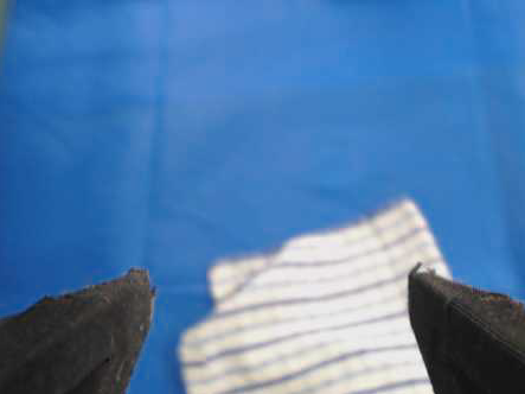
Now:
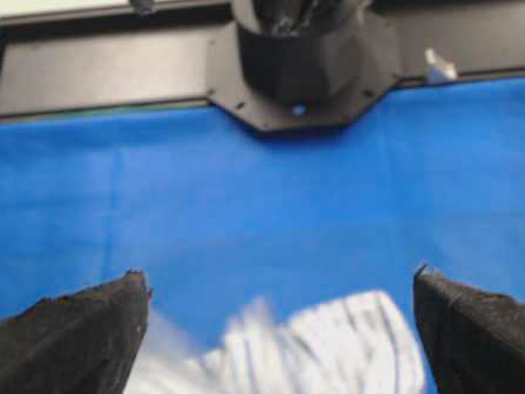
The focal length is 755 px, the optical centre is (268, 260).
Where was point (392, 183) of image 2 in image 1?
[471, 32]
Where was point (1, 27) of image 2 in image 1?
out of view
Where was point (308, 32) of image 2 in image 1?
out of view
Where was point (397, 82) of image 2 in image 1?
out of view
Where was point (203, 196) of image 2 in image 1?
[259, 48]
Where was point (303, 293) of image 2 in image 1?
[369, 156]
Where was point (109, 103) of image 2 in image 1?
out of view
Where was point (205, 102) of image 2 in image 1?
out of view
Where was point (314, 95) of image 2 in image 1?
out of view
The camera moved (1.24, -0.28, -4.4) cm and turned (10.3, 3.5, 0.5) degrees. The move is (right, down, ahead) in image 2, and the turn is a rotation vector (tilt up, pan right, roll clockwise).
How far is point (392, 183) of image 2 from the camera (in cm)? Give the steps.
Match in image 1: (471, 32)
Lens distortion: small
Corrected for the turn = (471, 32) rotated by (-10.3, -3.5, -0.5) degrees = (414, 175)
Parallax in x = 414 − 392 = 22 px
Pixels from centre = 414 − 268 = 146 px
Depth = (focal length × move right − pixels from centre × move ahead) ÷ parallax = (755 × 1.24 − 146 × (-4.4)) ÷ 22 = (936.2 − (-642.4)) ÷ 22 = 1578.6 ÷ 22 = 71.8 cm
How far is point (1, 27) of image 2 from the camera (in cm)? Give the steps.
Match in image 1: out of view, so can't triangulate
Depth ≈ 87.9 cm
